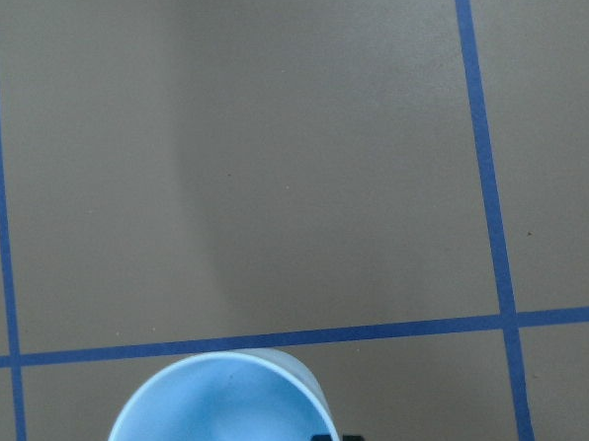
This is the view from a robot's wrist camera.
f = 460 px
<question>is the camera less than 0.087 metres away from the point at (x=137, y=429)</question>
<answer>No.</answer>
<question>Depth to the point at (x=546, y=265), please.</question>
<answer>30.5 centimetres.</answer>
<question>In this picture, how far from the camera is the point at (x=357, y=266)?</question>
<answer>33.1 centimetres.</answer>
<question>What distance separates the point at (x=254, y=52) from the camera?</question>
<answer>35.2 centimetres.</answer>
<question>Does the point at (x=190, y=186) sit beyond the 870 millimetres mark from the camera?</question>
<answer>No.</answer>
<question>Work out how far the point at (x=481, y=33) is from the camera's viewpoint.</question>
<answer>31.8 centimetres.</answer>
